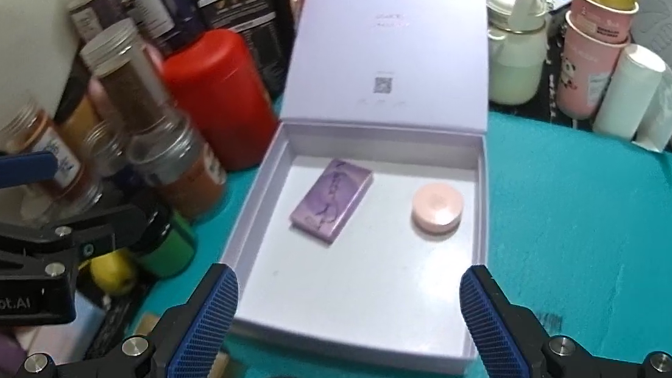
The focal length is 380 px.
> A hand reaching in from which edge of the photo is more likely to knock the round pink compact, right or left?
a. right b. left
a. right
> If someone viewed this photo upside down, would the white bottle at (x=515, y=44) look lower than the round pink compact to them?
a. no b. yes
b. yes
